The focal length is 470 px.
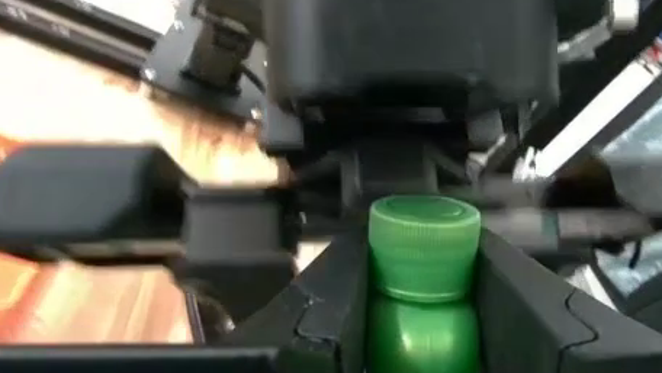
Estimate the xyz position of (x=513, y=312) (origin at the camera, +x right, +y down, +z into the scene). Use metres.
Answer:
(0.029, 0.020, 0.073)

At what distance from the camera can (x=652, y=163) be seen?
117 mm

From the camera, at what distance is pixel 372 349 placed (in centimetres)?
8.8

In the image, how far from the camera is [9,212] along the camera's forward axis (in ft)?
0.383

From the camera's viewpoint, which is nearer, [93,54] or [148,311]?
[148,311]

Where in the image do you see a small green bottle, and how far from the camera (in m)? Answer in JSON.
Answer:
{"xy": [418, 331], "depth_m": 0.084}

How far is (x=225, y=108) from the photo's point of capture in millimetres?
509

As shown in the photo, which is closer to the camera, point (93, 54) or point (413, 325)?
point (413, 325)

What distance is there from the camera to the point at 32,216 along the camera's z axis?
0.383 feet

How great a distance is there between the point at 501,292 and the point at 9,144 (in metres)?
0.353

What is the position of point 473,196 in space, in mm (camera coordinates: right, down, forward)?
(41, 3, 133)

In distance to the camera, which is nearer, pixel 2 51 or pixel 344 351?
pixel 344 351

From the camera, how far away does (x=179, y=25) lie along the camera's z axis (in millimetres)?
523

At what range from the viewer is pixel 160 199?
0.396 feet

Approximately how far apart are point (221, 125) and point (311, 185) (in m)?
0.402

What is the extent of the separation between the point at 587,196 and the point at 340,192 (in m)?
0.071

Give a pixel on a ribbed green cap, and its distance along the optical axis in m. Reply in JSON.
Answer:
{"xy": [418, 237], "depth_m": 0.083}

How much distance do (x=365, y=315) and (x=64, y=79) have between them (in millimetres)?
468

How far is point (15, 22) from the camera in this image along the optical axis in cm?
46.7
